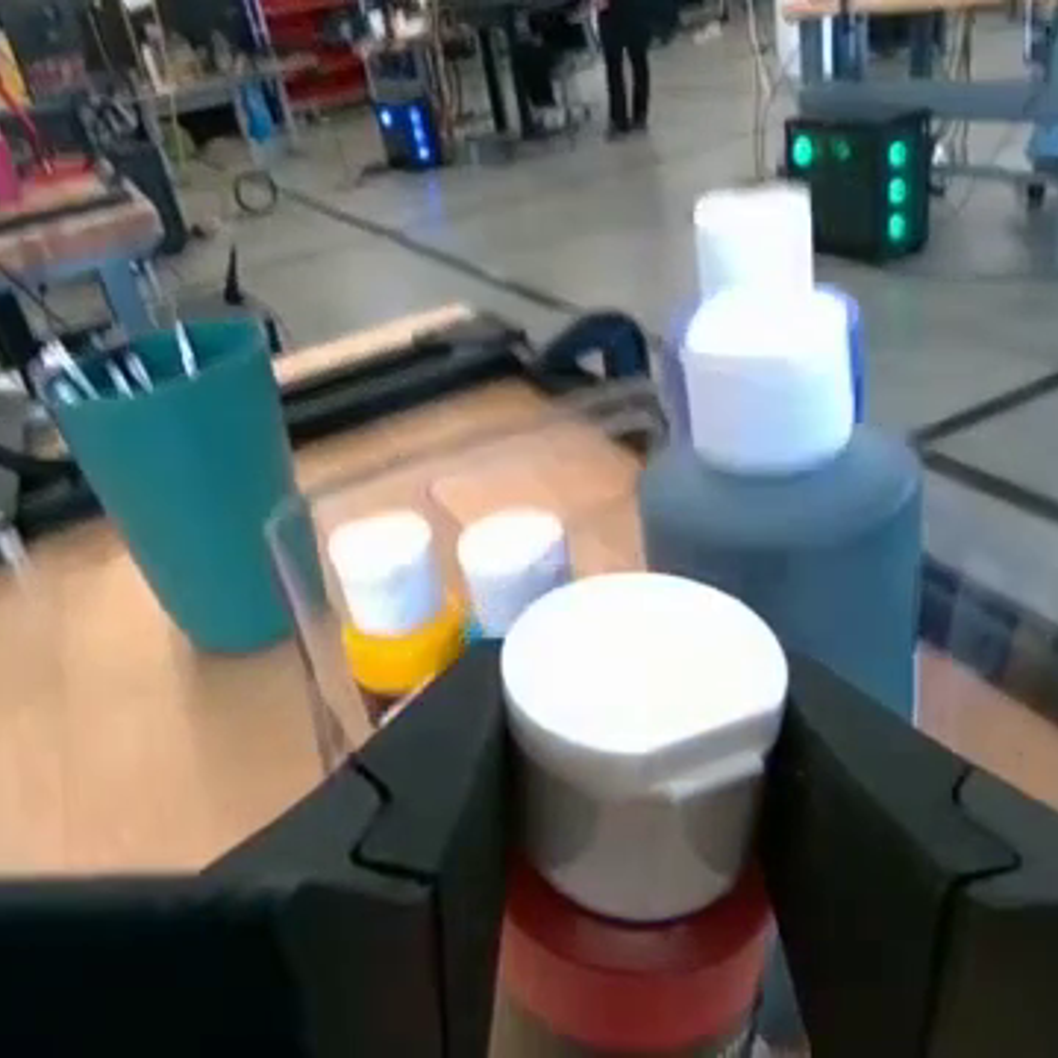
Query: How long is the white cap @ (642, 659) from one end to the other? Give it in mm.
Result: 34
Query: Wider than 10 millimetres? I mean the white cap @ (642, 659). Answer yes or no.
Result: yes
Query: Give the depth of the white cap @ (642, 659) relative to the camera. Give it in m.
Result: 0.090
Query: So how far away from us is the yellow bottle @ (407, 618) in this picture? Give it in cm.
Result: 24.4
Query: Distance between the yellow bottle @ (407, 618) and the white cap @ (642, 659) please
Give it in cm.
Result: 16.1
